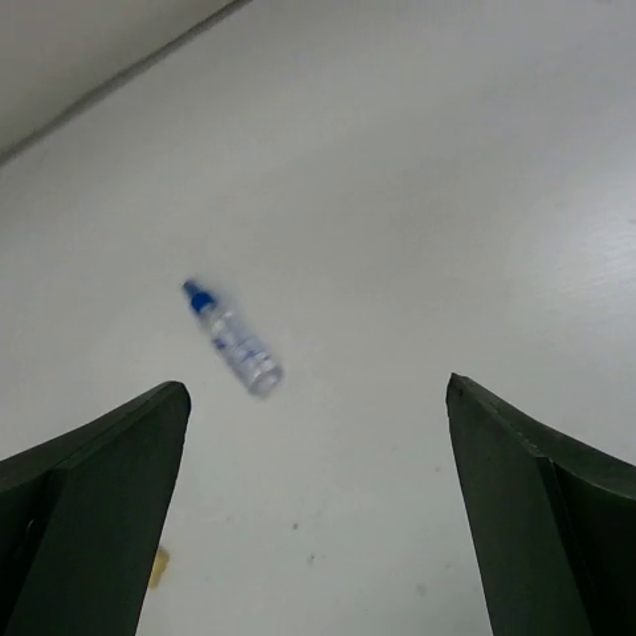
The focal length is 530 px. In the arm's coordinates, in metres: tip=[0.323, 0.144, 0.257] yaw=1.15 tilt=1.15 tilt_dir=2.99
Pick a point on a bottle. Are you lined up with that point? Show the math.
Bottle: at (240, 347)
Going straight down, the gripper lands at: (513, 409)
Offset right in the picture ≈ -0.227 m
Offset up in the picture ≈ 0.061 m
Picture right, in the arm's axes = (cos(yaw), sin(yaw)) = (cos(1.15), sin(1.15)) = (0.408, 0.913)
Picture up, in the arm's axes = (-sin(yaw), cos(yaw)) = (-0.913, 0.408)
Move = offset right * picture right + offset up * picture up = -0.227 * (0.408, 0.913) + 0.061 * (-0.913, 0.408) = (-0.148, -0.182) m
New position = tip + move = (0.323, 0.144) + (-0.148, -0.182) = (0.175, -0.038) m
Distance to move = sqrt((-0.148)^2 + (-0.182)^2) = 0.235 m
Lined up (within 0.02 m)? 0.235 >= 0.02, so no
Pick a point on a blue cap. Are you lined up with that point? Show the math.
Blue cap: at (202, 298)
Going straight down, the gripper lands at: (513, 409)
Offset right in the picture ≈ -0.252 m
Offset up in the picture ≈ 0.104 m
Picture right, in the arm's axes = (cos(yaw), sin(yaw)) = (cos(1.15), sin(1.15)) = (0.408, 0.913)
Picture up, in the arm's axes = (-sin(yaw), cos(yaw)) = (-0.913, 0.408)
Move = offset right * picture right + offset up * picture up = -0.252 * (0.408, 0.913) + 0.104 * (-0.913, 0.408) = (-0.198, -0.188) m
New position = tip + move = (0.323, 0.144) + (-0.198, -0.188) = (0.125, -0.044) m
Distance to move = sqrt((-0.198)^2 + (-0.188)^2) = 0.273 m
Lined up (within 0.02 m)? 0.273 >= 0.02, so no
